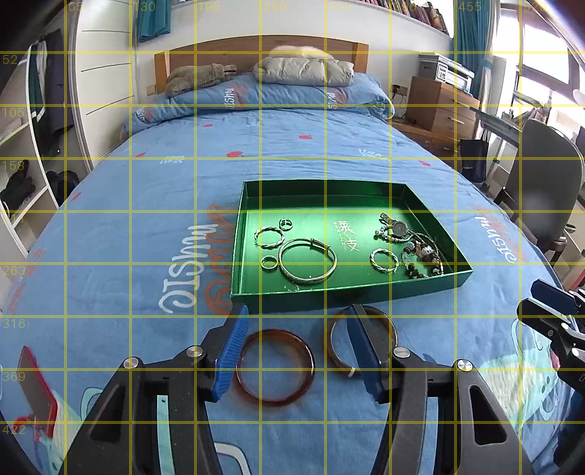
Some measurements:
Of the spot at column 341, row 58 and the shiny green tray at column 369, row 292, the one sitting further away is the spot at column 341, row 58.
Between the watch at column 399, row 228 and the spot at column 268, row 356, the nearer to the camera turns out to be the spot at column 268, row 356.
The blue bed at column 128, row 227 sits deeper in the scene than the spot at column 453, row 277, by 8.5 centimetres.
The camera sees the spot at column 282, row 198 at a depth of 36.7 centimetres.
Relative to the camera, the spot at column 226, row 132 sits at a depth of 69.3 centimetres.
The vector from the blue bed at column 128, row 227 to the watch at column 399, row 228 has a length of 44.8 centimetres.
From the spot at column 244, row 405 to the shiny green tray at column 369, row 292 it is 16.3 centimetres.
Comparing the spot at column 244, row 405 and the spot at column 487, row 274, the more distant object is the spot at column 487, row 274.
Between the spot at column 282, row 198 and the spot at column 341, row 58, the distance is 154.0 centimetres.
